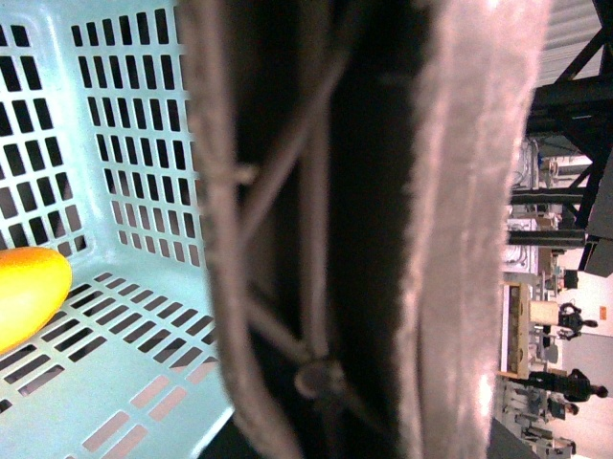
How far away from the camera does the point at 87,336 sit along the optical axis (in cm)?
26.9

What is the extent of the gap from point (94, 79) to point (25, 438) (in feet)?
0.775

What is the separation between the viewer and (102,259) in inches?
13.23

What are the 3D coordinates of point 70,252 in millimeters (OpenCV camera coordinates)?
(-196, 15, 316)

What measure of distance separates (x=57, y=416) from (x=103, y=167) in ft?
0.615

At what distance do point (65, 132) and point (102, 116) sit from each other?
0.101ft

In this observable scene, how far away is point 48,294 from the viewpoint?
0.832ft

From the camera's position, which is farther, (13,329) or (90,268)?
(90,268)

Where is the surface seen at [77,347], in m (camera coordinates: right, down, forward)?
(-0.159, 0.079, 0.264)

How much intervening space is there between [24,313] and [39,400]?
0.054 metres

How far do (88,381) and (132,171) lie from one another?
0.511 feet

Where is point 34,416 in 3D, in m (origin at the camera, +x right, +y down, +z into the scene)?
(-0.156, 0.105, 0.219)

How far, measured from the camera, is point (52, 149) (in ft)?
0.941

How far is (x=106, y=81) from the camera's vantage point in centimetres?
27.5

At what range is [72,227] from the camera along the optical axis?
31.4cm

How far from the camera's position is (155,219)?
0.316m

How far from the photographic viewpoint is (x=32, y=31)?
258mm

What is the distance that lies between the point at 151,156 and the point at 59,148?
0.074 m

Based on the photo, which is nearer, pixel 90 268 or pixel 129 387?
pixel 129 387

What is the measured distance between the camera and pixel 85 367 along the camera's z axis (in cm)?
24.9
